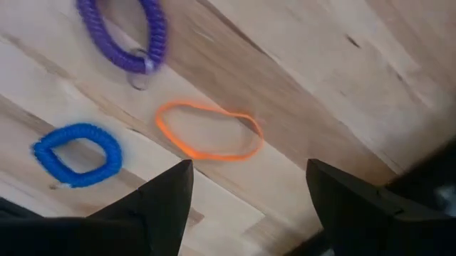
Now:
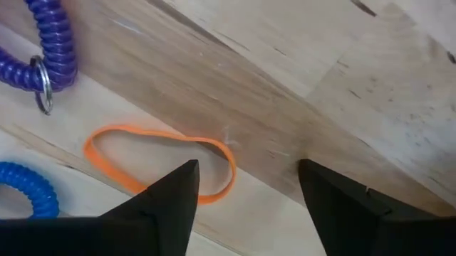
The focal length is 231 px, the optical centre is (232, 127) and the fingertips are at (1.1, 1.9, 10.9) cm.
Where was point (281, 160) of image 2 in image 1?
[291, 134]
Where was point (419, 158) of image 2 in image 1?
[376, 138]
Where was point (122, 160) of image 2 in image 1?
[179, 127]
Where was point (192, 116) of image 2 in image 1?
[235, 99]
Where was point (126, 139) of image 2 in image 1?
[186, 112]
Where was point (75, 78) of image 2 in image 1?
[160, 66]
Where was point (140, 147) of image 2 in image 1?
[194, 118]
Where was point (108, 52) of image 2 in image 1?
[187, 51]
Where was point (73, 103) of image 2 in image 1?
[153, 83]
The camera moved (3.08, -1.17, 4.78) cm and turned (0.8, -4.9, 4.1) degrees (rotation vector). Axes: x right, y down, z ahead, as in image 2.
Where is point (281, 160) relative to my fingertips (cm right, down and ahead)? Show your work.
Match in image 1: (291, 134)
Lens distortion: small
With the camera's turn undone = (291, 134) rotated by (-0.8, 4.9, -4.1) degrees = (313, 132)
Disparity in x = 313 − 281 = 32 px
Pixels from centre = 313 − 232 = 81 px
Depth = (focal length × move right − pixels from centre × move ahead) ÷ disparity = (231 × 3.08 − 81 × 4.78) ÷ 32 = (711.48 − 387.18) ÷ 32 = 324.3 ÷ 32 = 10.1 cm
Right of the camera = (x − centre x) × depth ÷ focal length = (281 − 232) × 10.1 ÷ 231 = 2.1 cm
Down from the camera = (y − centre y) × depth ÷ focal length = (160 − 127) × 10.1 ÷ 231 = 1.4 cm
Offset = (right, down, depth) − fingertips = (2.1, 1.4, 10.1) − (1.1, 1.9, 10.9) = (1.0, -0.5, -0.8) cm
Is that point where the fingertips would close? yes
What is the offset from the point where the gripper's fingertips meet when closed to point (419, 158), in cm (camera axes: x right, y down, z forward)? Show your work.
Match in image 1: (376, 138)
Lens distortion: small
With the camera's turn undone = (376, 138) rotated by (-0.8, 4.9, -4.1) degrees = (406, 130)
Disparity in y = 130 − 158 = -28 px
Pixels from centre = 130 − 127 = 3 px
Depth = (focal length × move down − pixels from centre × move ahead) ÷ disparity = (231 × (-1.17) − 3 × 4.78) ÷ (-28) = (-270.27 − 14.34) ÷ (-28) = -284.61 ÷ (-28) = 10.2 cm
Right of the camera = (x − centre x) × depth ÷ focal length = (419 − 232) × 10.2 ÷ 231 = 8.3 cm
Down from the camera = (y − centre y) × depth ÷ focal length = (158 − 127) × 10.2 ÷ 231 = 1.4 cm
Offset = (right, down, depth) − fingertips = (8.3, 1.4, 10.2) − (1.1, 1.9, 10.9) = (7.2, -0.5, -0.7) cm
Is that point where the fingertips would close? no
